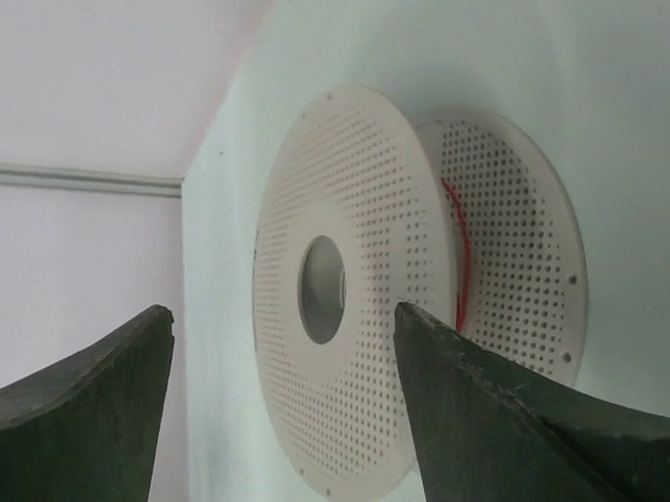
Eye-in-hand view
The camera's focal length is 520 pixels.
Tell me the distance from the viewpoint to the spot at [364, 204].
219 mm, roughly.
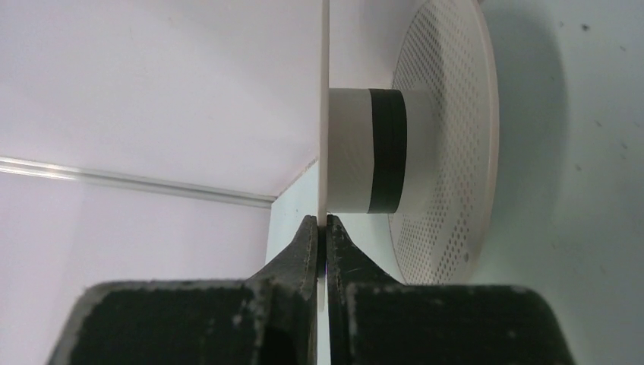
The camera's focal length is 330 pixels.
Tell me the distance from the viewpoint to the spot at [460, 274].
145 mm, roughly.
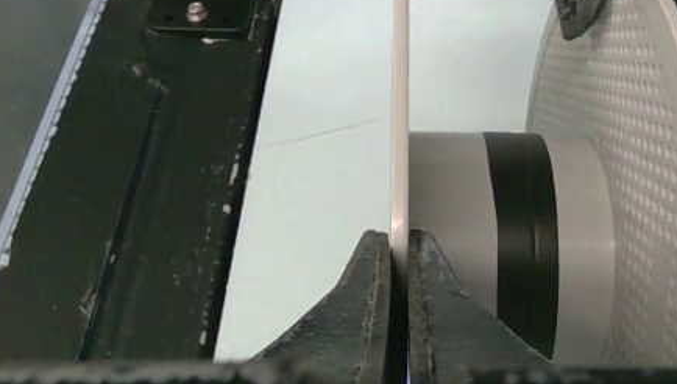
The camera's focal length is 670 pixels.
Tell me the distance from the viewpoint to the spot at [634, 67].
165 mm, roughly.
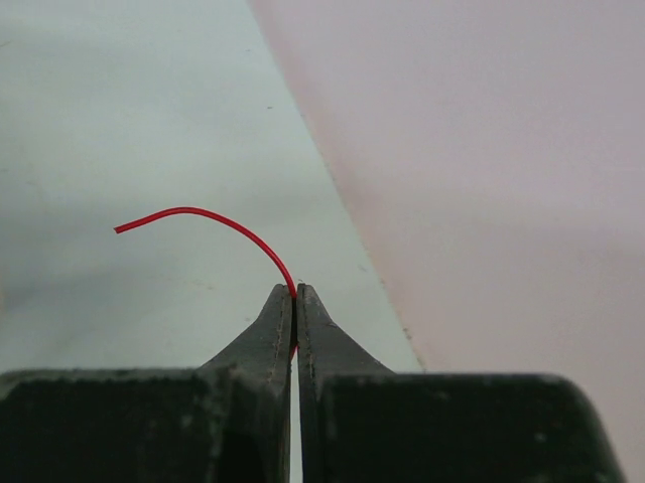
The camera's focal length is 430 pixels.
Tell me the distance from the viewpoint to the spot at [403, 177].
592 mm, roughly.
